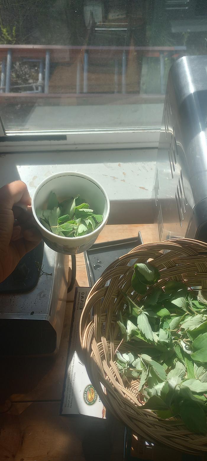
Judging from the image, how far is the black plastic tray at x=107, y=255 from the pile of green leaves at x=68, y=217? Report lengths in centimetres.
17.4 cm
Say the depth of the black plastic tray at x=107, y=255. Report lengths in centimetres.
64.5 cm
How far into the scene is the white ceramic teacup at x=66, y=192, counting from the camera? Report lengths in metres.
0.512 m
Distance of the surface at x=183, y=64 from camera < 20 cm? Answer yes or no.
no
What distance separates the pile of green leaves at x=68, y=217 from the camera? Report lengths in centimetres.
48.7 cm
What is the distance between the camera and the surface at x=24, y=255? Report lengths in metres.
0.525 m
